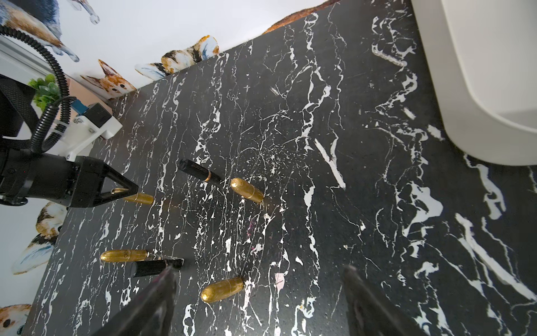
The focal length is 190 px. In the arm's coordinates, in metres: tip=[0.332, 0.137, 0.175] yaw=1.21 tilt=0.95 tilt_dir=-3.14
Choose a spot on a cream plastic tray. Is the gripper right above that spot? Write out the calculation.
Cream plastic tray: at (465, 116)
Spot straight below the gripper: (320, 265)
Offset right in the picture ≈ 0.149 m
Offset up in the picture ≈ 0.117 m
Picture right, in the arm's axes = (cos(yaw), sin(yaw)) = (cos(1.21), sin(1.21)) = (0.353, 0.936)
Picture up, in the arm's axes = (-sin(yaw), cos(yaw)) = (-0.936, 0.353)
Move = offset right * picture right + offset up * picture up = 0.149 * (0.353, 0.936) + 0.117 * (-0.936, 0.353) = (-0.057, 0.181) m
Goal = tip + move = (0.332, 0.137) + (-0.057, 0.181) = (0.275, 0.318) m
Length of the move = sqrt((-0.057)^2 + 0.181^2) = 0.190 m
Lined up (within 0.02 m)? 0.190 >= 0.02, so no
